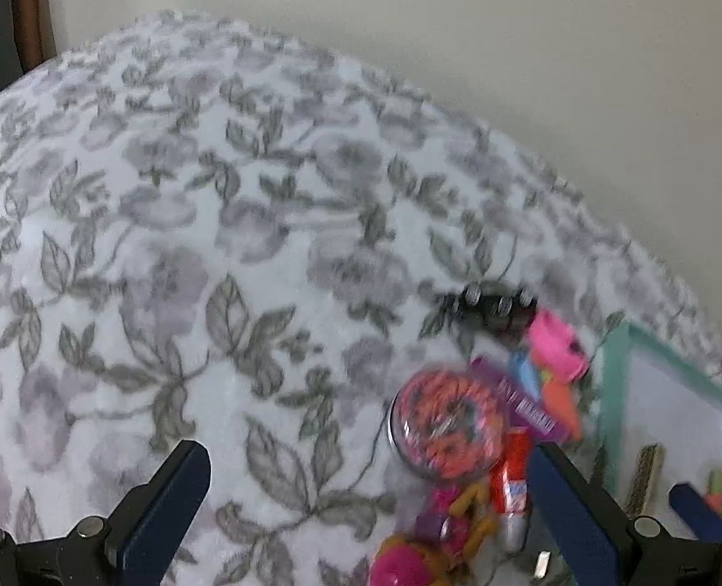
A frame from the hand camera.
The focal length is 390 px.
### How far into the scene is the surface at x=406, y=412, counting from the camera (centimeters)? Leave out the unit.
20.1

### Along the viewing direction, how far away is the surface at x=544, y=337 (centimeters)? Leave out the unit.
24.0

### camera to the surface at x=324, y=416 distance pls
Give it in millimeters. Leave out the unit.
213

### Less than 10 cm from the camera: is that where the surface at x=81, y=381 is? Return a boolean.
False

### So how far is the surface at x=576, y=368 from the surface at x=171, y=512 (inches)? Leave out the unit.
9.5

